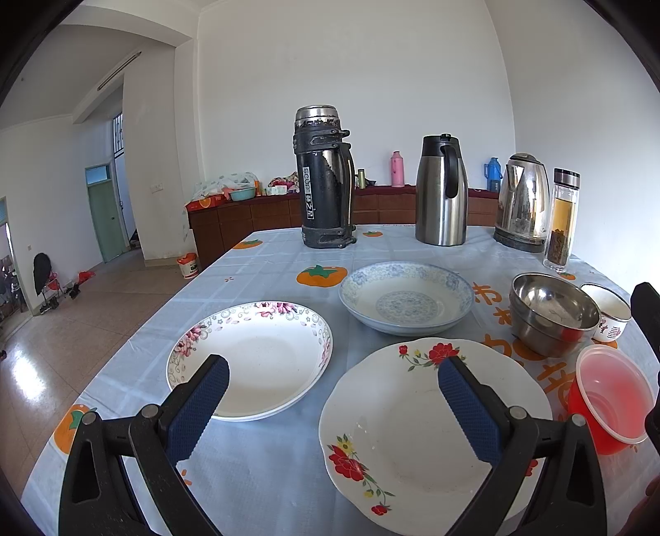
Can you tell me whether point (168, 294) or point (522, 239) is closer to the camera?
Point (522, 239) is the nearer one.

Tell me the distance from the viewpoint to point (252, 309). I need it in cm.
30.6 centimeters, roughly.

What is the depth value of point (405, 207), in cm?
The depth is 211.3 centimeters.

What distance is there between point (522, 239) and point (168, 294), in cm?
approx 289.0 centimeters

